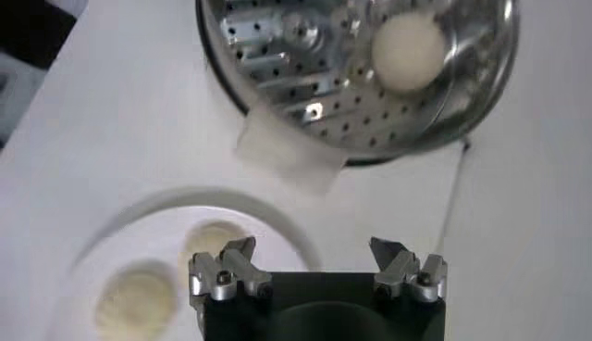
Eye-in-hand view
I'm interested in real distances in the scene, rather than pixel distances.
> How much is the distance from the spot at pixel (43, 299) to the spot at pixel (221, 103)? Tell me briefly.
Best guess: 301 mm.
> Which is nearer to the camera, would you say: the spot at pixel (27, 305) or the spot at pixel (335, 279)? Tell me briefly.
The spot at pixel (335, 279) is in front.
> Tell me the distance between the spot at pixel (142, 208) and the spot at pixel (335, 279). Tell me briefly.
Around 293 mm.
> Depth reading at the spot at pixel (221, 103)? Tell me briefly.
Around 402 mm.
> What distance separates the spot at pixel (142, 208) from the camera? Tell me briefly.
The camera is 366 mm from the spot at pixel (142, 208).
